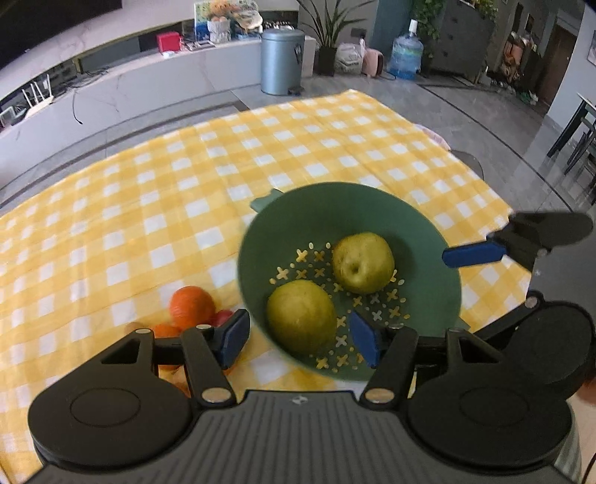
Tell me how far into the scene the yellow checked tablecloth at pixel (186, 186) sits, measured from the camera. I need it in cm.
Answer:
37.9 cm or so.
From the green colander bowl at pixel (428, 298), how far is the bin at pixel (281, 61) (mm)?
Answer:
It's about 1566 mm.
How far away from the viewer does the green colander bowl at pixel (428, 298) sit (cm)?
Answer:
That's 25.7 cm.
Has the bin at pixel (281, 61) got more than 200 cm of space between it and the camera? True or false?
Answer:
False.
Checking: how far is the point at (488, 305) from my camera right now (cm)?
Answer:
Roughly 30.0 cm from the viewpoint.
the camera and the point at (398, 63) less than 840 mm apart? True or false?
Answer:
False.
